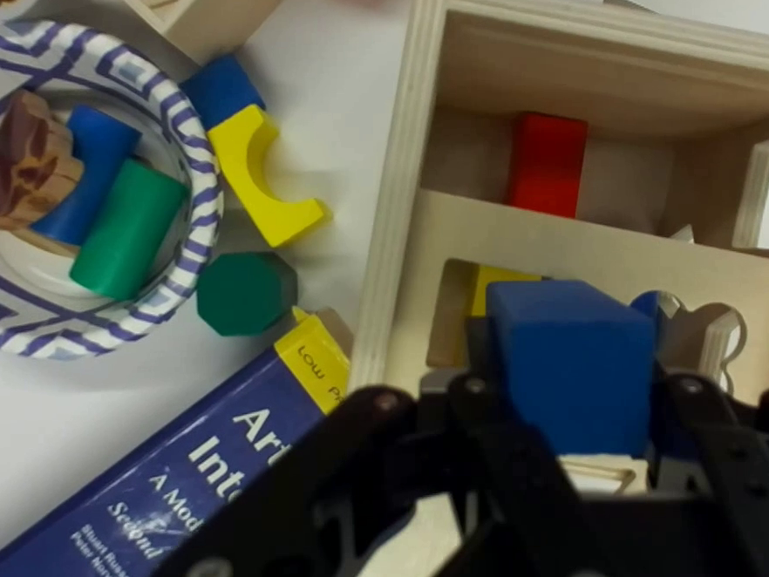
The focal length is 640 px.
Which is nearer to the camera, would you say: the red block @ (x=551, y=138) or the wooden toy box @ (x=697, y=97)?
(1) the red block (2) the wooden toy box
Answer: 2
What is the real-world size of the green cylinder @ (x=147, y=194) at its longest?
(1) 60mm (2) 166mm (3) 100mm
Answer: 1
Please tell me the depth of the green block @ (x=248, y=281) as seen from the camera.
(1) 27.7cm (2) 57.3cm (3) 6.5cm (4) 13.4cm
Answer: 1
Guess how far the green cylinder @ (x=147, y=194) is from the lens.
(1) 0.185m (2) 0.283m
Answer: 2
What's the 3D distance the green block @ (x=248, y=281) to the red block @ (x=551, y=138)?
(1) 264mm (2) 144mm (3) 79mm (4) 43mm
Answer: 2
